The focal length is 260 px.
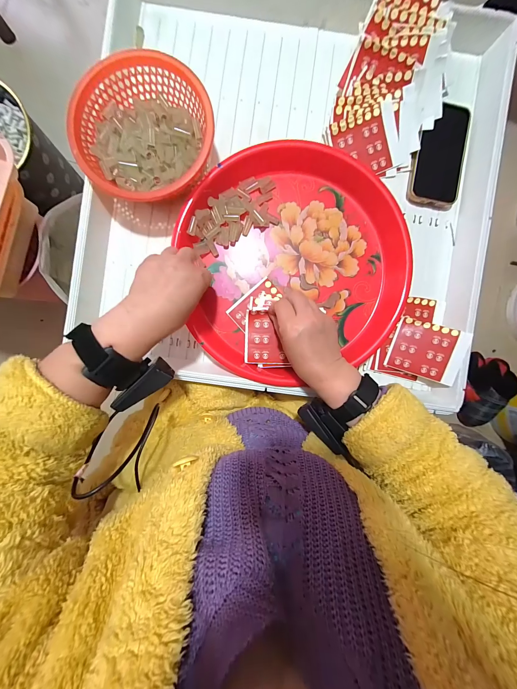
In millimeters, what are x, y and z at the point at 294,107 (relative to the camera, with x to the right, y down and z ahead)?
(54, -360, 386)

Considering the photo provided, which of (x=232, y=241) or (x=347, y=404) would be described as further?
(x=232, y=241)

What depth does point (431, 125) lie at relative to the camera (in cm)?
38.2

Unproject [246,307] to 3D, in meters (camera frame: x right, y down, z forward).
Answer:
(-0.018, -0.057, 0.389)

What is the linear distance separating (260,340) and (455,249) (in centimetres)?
33.9

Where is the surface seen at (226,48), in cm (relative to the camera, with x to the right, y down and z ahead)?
(-4.9, -45.0, 38.7)

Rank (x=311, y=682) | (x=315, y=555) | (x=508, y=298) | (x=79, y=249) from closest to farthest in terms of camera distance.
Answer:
(x=311, y=682), (x=315, y=555), (x=79, y=249), (x=508, y=298)

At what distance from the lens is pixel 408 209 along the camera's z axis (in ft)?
1.305

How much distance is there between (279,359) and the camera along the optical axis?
1.222ft

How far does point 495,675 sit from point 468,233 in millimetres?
467

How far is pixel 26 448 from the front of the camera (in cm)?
21.4

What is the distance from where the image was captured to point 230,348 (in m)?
0.388

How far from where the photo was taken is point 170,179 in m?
0.324

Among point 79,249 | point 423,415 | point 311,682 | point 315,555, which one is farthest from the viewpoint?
point 79,249

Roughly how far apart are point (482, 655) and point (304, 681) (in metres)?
0.104

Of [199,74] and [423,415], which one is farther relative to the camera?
[199,74]

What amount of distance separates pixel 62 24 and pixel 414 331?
1433mm

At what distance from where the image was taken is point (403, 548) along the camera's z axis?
0.174m

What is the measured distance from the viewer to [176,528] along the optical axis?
0.167m

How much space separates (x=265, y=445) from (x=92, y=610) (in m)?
0.192

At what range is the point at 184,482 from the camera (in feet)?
0.646
